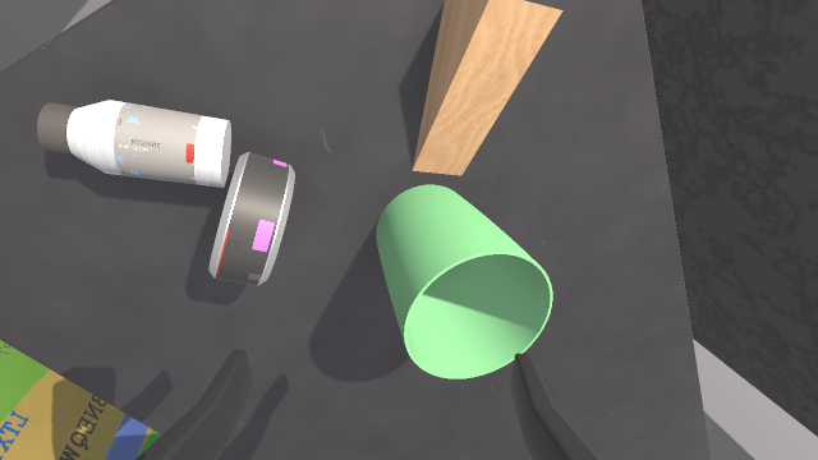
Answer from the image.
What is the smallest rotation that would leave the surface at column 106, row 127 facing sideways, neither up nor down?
58 degrees

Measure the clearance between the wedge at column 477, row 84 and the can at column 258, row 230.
0.096 m

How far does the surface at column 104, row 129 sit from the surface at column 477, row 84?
0.222 m

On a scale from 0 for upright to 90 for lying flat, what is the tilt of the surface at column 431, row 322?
2 degrees

